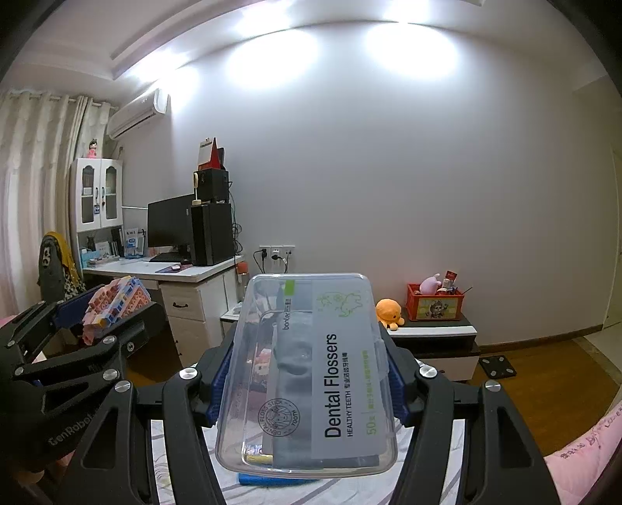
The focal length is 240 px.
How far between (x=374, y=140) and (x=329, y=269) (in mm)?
865

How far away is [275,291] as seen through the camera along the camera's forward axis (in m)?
0.109

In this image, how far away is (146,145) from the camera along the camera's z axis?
64.98 inches

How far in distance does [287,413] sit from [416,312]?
133.4 centimetres

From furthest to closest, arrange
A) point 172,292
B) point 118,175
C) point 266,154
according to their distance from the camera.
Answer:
point 118,175
point 266,154
point 172,292

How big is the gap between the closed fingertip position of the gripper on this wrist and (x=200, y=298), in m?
1.165

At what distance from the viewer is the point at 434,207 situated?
128.6 cm

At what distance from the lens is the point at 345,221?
4.682 ft

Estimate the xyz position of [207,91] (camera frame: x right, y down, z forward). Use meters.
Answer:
(-0.791, -1.399, 1.422)

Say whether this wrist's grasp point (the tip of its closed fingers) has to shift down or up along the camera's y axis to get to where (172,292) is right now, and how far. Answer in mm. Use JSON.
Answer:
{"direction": "down", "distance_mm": 106}

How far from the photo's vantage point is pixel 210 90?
1413 millimetres

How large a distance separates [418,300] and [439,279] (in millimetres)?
198

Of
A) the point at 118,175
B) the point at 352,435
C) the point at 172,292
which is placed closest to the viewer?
the point at 352,435

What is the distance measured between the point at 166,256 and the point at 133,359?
882mm

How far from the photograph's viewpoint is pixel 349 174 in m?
1.358

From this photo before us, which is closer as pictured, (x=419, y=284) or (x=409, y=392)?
(x=409, y=392)

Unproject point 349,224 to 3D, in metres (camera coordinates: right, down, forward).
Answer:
(0.264, -0.253, 1.426)

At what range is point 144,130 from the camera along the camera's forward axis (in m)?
1.628

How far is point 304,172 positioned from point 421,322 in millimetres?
1129

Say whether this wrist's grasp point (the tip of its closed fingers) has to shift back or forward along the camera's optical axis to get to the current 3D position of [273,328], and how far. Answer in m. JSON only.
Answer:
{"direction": "back", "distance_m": 0.034}

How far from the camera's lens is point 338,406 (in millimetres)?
68

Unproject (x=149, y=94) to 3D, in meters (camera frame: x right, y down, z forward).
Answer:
(-1.396, -1.525, 1.364)

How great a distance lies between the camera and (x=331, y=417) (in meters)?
0.066

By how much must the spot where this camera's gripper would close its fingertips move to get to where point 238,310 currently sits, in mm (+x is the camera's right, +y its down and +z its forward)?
(-414, 230, 1273)

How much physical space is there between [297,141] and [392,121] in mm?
622

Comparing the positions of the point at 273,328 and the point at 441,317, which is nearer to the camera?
the point at 273,328
